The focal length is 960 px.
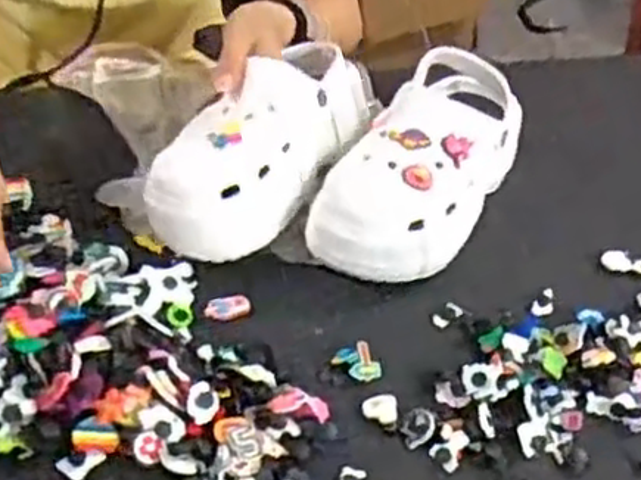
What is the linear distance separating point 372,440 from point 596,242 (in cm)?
28.5

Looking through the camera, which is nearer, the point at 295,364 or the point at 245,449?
the point at 245,449

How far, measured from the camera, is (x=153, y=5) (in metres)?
1.001

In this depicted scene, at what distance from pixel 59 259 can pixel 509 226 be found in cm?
36.2

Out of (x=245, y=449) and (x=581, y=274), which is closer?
(x=245, y=449)

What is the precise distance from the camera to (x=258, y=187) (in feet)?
2.429

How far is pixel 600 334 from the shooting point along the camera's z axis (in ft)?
2.360

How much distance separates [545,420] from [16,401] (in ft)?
1.176

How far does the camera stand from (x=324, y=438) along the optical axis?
65.4 cm

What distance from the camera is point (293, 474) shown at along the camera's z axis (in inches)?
24.68

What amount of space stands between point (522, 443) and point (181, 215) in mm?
295

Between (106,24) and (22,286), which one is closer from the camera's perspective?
(22,286)

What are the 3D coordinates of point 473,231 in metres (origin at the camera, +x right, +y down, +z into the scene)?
(0.126, -0.007, 0.785)

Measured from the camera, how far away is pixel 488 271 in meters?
0.776

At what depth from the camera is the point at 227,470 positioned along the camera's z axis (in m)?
0.623

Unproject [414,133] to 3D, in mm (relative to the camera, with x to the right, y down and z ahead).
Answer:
(74, -83, 750)

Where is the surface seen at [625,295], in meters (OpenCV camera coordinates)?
(0.247, 0.045, 0.760)

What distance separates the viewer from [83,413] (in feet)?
2.140

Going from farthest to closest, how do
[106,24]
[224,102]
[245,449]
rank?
[106,24], [224,102], [245,449]

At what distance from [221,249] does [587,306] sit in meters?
0.290

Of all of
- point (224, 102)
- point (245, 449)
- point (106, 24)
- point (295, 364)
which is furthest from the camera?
point (106, 24)

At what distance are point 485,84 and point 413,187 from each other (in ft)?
0.488

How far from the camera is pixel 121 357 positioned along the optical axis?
2.219 feet
